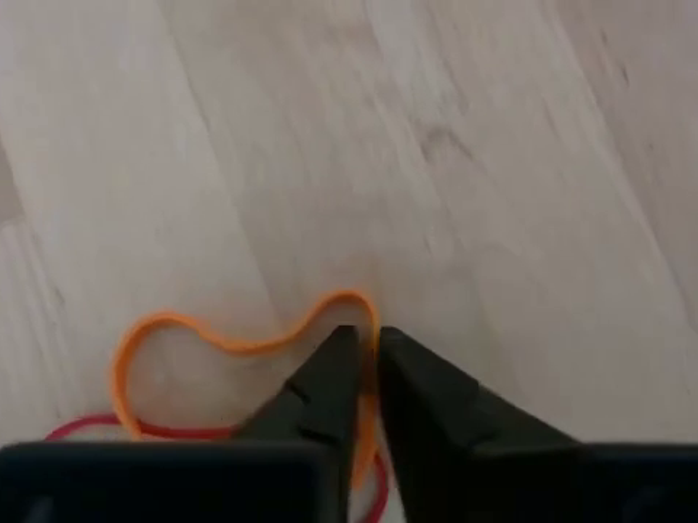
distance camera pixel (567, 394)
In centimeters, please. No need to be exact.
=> approximately 11 centimeters
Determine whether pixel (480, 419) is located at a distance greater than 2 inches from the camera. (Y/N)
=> Y
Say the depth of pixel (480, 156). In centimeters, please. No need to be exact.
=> approximately 11 centimeters
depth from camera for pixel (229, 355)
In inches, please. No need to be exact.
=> approximately 4 inches
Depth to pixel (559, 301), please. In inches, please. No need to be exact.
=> approximately 4 inches
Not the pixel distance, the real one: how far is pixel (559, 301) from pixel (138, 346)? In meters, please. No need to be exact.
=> approximately 0.09 meters
